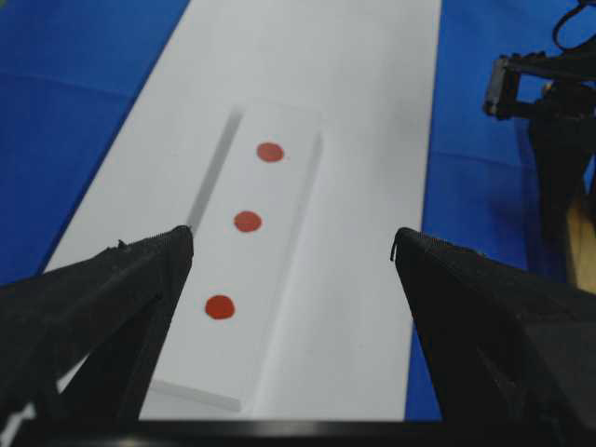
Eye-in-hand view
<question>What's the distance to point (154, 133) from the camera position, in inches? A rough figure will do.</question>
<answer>Roughly 17 in</answer>
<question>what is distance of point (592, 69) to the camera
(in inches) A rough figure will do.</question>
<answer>Roughly 13 in</answer>
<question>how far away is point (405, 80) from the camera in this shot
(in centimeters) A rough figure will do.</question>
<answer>Roughly 49 cm</answer>
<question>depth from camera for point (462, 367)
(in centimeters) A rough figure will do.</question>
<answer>Roughly 13 cm</answer>
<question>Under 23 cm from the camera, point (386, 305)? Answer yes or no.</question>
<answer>No</answer>
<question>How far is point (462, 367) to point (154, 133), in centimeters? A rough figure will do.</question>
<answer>Roughly 35 cm</answer>
